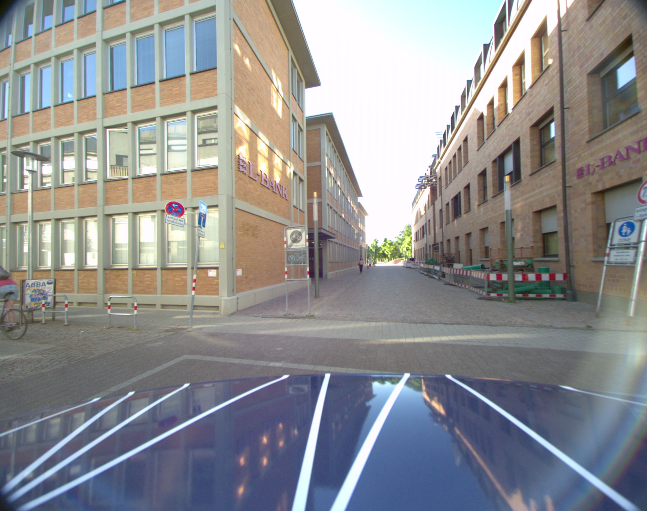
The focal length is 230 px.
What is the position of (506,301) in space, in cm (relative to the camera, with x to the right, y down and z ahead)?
(693, 173, 874)

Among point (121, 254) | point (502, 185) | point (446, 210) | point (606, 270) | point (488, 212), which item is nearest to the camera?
point (606, 270)

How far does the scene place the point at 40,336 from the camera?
6013mm

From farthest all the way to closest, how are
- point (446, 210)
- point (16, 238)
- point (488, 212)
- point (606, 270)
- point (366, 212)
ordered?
point (366, 212) > point (446, 210) > point (488, 212) > point (16, 238) > point (606, 270)

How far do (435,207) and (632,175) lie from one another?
26428 mm

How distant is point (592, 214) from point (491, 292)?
14.2ft

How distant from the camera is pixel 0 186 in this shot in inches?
414

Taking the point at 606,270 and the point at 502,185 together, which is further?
the point at 502,185

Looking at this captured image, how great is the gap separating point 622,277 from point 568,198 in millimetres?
3217

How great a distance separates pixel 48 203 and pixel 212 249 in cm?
759

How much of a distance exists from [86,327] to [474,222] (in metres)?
20.9

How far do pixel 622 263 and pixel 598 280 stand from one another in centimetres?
187

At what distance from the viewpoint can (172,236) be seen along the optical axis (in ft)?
26.3

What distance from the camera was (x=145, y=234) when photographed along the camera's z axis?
8.36 metres

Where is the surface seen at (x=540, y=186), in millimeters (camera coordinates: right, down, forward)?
(8967, -2855, 9505)

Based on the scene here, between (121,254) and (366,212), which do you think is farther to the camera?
(366,212)

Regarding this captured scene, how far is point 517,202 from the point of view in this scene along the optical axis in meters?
11.2

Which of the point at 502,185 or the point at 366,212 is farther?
the point at 366,212

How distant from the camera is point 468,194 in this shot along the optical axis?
18.7 metres

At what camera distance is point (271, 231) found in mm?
10428

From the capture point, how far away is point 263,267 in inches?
381

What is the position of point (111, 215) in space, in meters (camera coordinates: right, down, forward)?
(-7.53, -1.43, 8.52)

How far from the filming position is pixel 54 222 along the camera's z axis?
937cm
